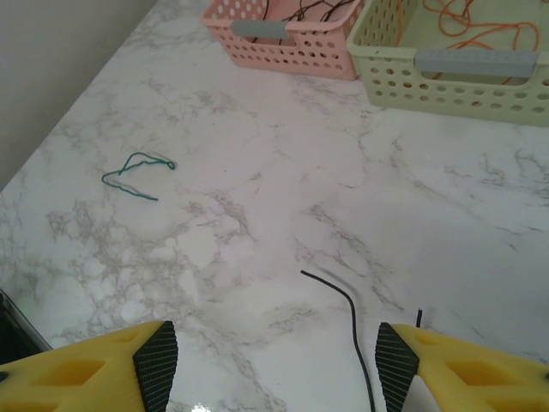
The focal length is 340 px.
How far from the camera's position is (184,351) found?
1.035 ft

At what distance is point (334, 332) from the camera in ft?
0.897

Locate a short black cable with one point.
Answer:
(350, 302)

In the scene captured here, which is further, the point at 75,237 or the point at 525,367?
the point at 75,237

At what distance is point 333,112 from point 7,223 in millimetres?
525

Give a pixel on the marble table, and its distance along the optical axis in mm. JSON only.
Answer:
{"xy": [257, 146], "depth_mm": 399}

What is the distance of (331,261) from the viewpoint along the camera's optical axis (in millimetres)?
301

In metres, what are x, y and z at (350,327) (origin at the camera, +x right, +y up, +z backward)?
(0.061, -0.095, -0.271)

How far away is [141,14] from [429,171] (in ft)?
2.398

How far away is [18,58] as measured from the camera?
1.942 feet

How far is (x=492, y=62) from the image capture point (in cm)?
23.5

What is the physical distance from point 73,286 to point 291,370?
0.295 meters

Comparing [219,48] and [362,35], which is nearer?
[362,35]

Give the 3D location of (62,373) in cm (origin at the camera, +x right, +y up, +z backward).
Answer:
(-4.4, -3.4, -6.9)

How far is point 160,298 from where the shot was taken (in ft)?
1.159

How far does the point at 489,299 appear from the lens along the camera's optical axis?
24.3cm

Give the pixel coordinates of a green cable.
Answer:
(127, 167)

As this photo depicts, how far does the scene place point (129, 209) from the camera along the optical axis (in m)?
0.434

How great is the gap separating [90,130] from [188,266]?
35.5 cm

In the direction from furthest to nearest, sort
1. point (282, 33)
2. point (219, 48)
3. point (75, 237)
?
point (219, 48) → point (75, 237) → point (282, 33)
